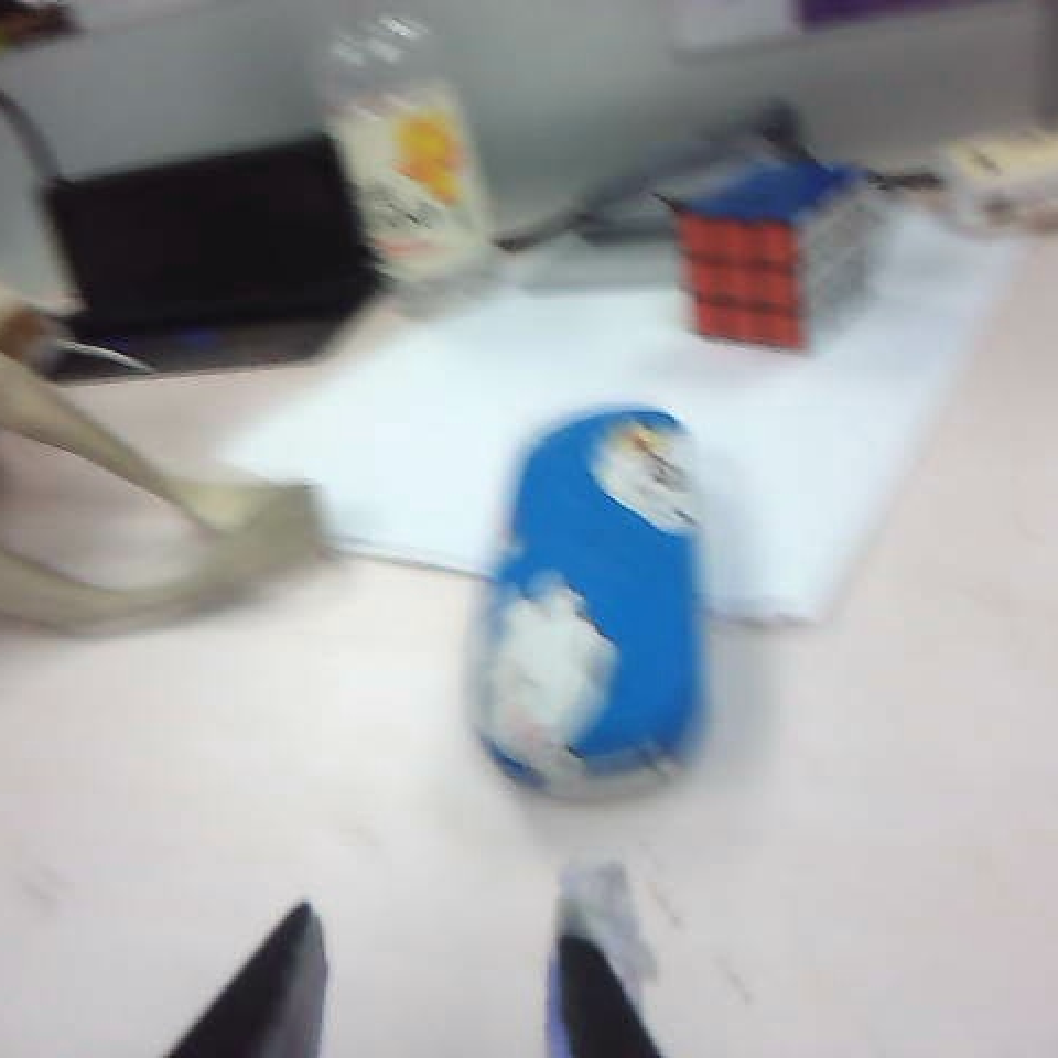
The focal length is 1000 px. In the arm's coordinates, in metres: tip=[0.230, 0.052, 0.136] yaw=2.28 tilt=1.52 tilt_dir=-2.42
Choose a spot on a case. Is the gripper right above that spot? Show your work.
Case: at (594, 596)
Going straight down, the gripper lands: below the image
Error right in the image ~ 0.001 m
Error up in the image ~ 0.156 m
Image right, in the arm's axes = (cos(yaw), sin(yaw)) = (cos(2.28), sin(2.28)) = (-0.651, 0.759)
Image up, in the arm's axes = (-sin(yaw), cos(yaw)) = (-0.759, -0.651)
Move = error right * image right + error up * image up = 0.001 * (-0.651, 0.759) + 0.156 * (-0.759, -0.651) = (-0.119, -0.101) m
Goal = tip + move = (0.230, 0.052) + (-0.119, -0.101) = (0.111, -0.049) m
Distance to move = sqrt((-0.119)**2 + (-0.101)**2) = 0.156 m
Lined up (within 0.02 m)? 0.156 >= 0.02, so no
